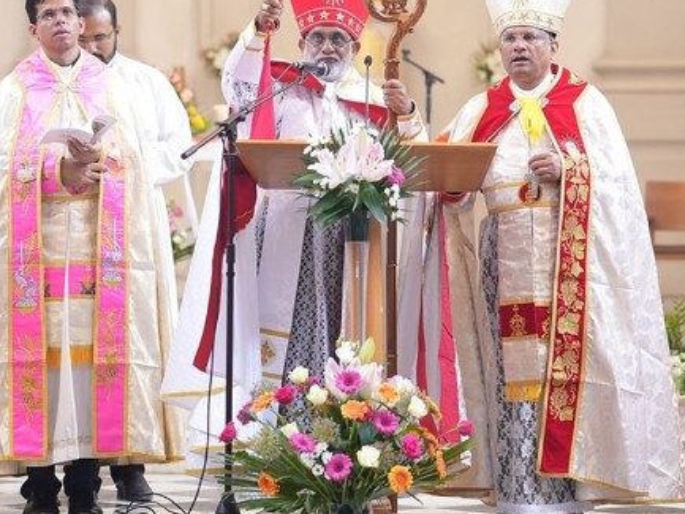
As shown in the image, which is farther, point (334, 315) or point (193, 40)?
point (193, 40)

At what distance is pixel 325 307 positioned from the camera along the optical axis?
45.2ft

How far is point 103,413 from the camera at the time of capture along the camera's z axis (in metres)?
14.9

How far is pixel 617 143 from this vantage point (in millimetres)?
14341

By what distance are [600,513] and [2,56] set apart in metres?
9.11

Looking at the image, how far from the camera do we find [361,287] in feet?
42.4

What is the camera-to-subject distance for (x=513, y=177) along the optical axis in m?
14.1

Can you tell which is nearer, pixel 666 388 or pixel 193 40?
pixel 666 388

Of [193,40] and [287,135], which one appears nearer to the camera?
[287,135]

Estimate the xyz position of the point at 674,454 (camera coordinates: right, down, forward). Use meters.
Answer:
(1.26, 0.75, 14.16)

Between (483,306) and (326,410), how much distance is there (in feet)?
7.08

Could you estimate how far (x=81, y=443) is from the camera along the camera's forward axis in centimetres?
1491

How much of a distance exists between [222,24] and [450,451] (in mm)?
13047

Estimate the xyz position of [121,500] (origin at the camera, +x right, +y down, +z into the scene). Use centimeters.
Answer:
(-96, 106, 1616)

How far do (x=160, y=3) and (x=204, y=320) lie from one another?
1167cm

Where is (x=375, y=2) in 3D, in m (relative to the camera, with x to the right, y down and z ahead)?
(0.12, -0.92, 13.42)

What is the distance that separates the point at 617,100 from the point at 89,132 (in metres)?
10.8

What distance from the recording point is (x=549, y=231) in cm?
1408

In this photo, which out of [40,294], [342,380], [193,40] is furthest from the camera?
[193,40]

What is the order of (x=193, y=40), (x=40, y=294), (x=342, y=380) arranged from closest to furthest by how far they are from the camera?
(x=342, y=380)
(x=40, y=294)
(x=193, y=40)

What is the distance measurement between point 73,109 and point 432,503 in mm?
2343

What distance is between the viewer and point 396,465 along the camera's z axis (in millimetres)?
12179

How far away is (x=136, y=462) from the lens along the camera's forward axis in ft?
51.4
